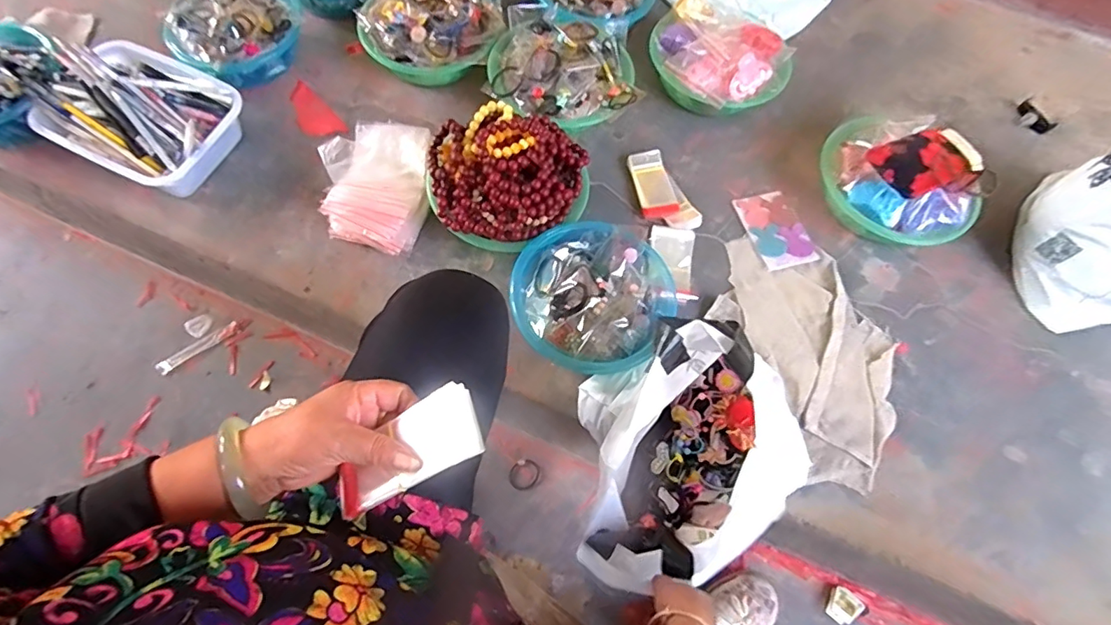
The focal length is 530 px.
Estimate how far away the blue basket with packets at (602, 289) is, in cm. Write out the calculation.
Opposite edges: (507, 298), (677, 298)
Actual size ≈ 23.9 cm
Size in the image = 677 - 507 = 170 px
Depth = focal length * actual size / size in the image = 530 * 23.9 / 170 = 74.5 cm
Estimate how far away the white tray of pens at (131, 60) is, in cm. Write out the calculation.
Opposite edges: (34, 104), (204, 181)
Actual size ≈ 29.6 cm
Size in the image = sqrt((204 - 34)^2 + (181 - 104)^2) = 187 px
Depth = focal length * actual size / size in the image = 530 * 29.6 / 187 = 83.9 cm
